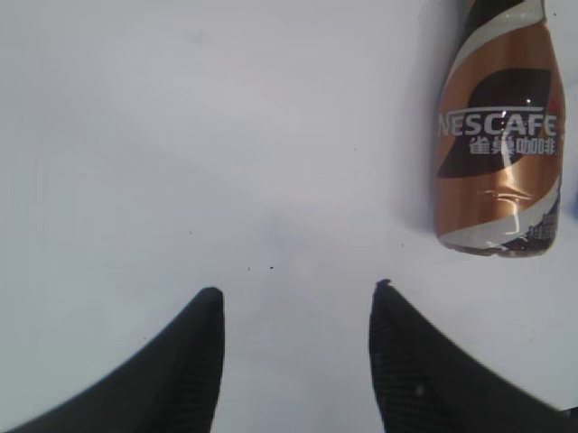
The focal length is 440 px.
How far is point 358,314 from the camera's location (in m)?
0.263

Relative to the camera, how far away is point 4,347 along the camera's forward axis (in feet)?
0.798

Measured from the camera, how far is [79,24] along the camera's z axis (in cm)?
22.7

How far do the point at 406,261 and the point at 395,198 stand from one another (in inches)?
1.50

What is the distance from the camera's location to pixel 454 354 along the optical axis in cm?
8.4

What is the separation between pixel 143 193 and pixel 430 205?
0.162 meters

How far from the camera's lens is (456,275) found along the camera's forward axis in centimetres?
26.7

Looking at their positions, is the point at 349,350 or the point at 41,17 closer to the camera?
the point at 41,17

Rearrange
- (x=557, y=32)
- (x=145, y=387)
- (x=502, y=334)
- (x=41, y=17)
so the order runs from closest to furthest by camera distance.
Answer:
1. (x=145, y=387)
2. (x=41, y=17)
3. (x=557, y=32)
4. (x=502, y=334)

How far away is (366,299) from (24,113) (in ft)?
0.691

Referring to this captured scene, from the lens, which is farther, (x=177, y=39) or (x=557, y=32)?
(x=557, y=32)

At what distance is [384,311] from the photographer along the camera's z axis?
102 millimetres

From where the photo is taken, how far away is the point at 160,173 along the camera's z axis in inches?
9.45

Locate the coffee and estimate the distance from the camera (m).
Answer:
[497, 135], 0.203 m

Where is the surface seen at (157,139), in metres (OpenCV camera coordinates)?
(-0.070, -0.033, 0.238)

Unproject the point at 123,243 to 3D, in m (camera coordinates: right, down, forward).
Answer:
(-0.090, 0.022, 0.243)

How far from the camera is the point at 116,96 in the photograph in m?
0.233

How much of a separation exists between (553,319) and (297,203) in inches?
6.94
